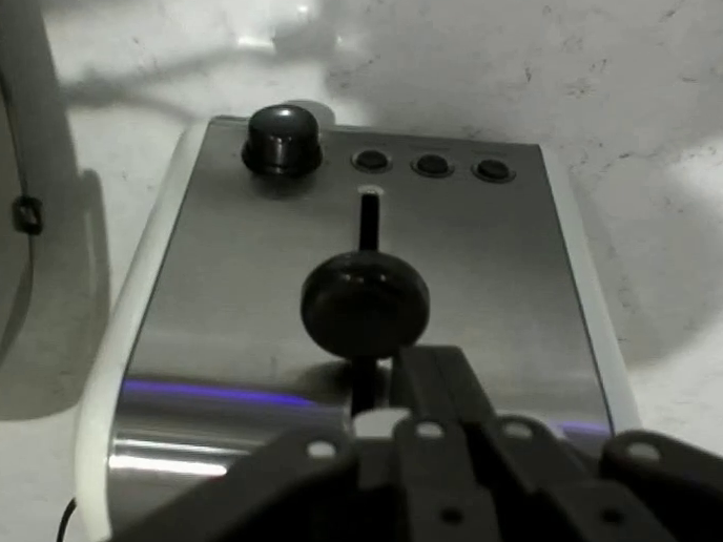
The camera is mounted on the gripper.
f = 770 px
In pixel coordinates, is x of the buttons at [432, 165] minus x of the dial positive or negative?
positive
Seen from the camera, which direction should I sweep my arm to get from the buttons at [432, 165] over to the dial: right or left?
left
